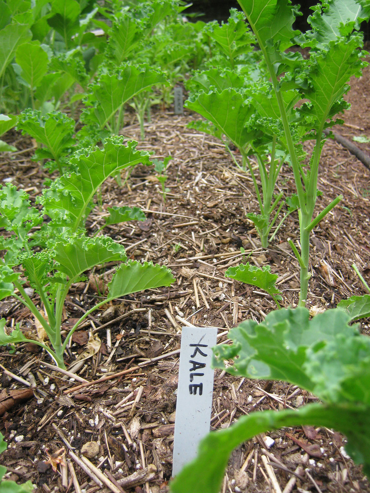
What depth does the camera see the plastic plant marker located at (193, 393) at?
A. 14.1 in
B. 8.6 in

A. 14.1 in

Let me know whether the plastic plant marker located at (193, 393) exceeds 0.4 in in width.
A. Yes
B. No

A. Yes

